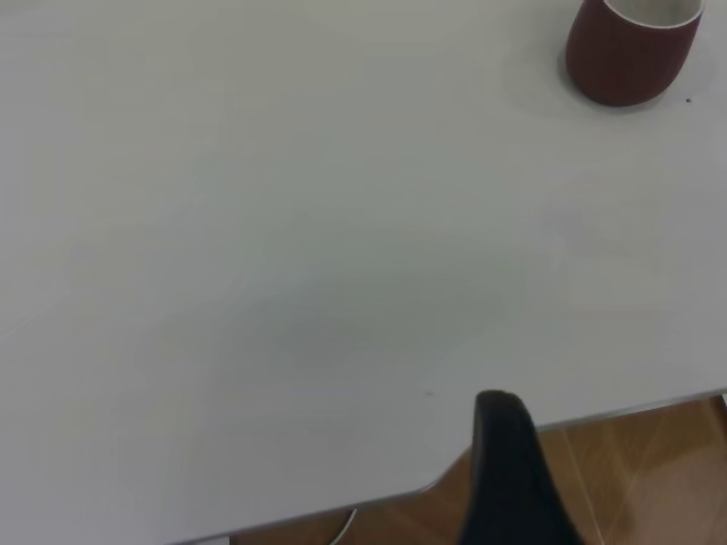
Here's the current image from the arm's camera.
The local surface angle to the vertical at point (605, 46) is 1 deg.
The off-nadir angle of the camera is 26 deg.
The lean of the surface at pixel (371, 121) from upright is 90 deg.
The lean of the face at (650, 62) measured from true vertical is 2 deg.
